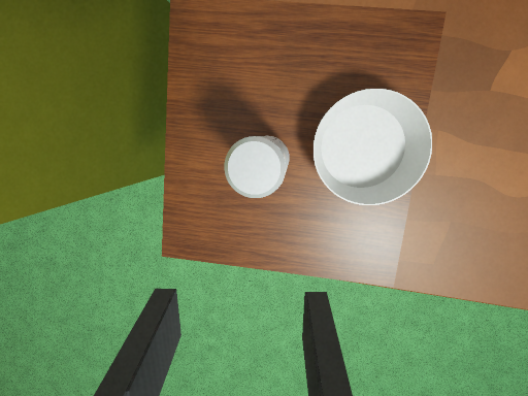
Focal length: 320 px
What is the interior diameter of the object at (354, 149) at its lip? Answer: 11.8 centimetres
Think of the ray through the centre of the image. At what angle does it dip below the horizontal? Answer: 78°
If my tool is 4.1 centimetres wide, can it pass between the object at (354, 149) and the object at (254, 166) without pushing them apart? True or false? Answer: false
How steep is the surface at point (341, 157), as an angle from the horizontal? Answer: 0°
